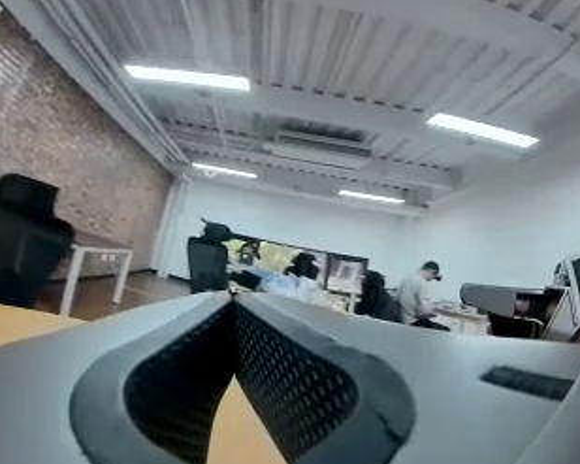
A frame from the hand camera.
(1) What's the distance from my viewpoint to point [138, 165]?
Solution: Looks like 439.3 cm.
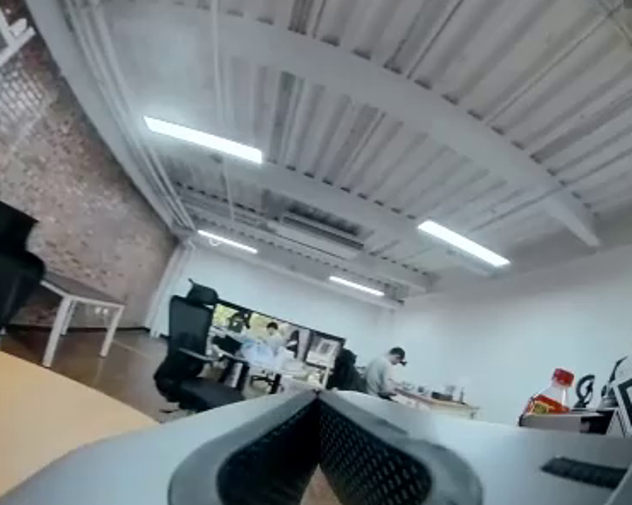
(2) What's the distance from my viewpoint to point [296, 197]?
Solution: Looks like 309.4 cm.
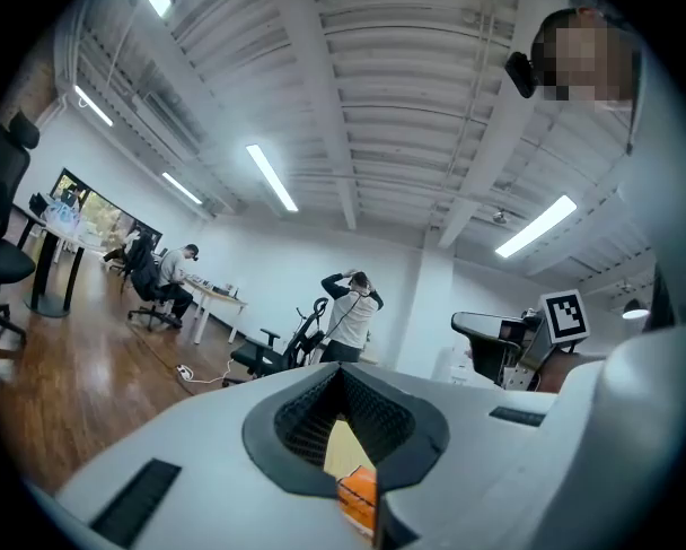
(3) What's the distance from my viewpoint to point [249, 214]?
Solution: Looks like 390.3 cm.
